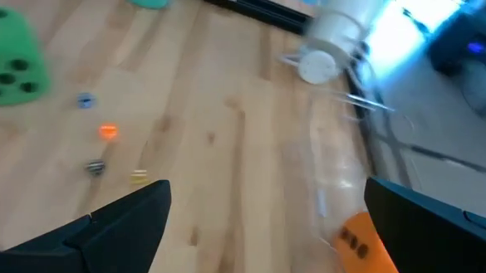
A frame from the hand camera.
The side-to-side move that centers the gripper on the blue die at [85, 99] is 0.222 metres left.
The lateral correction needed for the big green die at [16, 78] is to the left.
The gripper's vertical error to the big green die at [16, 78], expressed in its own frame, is 0.023 metres up.
